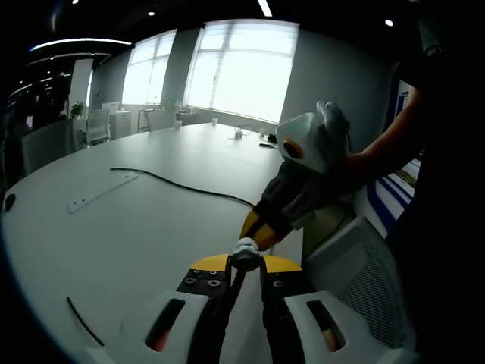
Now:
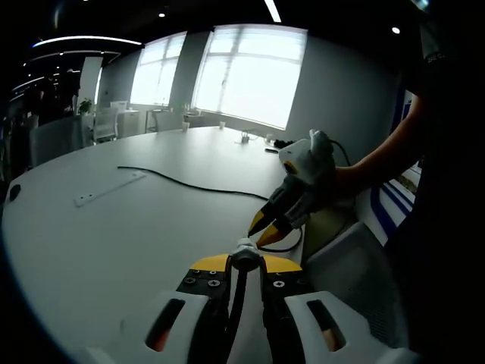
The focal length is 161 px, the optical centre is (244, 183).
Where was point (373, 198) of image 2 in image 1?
[370, 193]
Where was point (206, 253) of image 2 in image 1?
[202, 254]
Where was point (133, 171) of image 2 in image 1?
[126, 172]
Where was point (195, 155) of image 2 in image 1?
[188, 153]
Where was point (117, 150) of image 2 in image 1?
[109, 152]
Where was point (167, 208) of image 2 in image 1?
[161, 209]
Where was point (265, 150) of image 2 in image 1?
[259, 145]
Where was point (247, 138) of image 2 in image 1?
[240, 133]
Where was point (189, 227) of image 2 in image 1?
[184, 227]
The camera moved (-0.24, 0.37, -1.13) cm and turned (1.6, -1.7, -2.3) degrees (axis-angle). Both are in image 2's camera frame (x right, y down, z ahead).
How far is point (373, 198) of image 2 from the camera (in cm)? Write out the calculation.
In image 1: (370, 193)
Lens distortion: too large to triangulate
Depth ≈ 161.6 cm
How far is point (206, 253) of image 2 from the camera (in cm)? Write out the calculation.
In image 1: (202, 254)
Lens distortion: too large to triangulate
Depth ≈ 30.5 cm
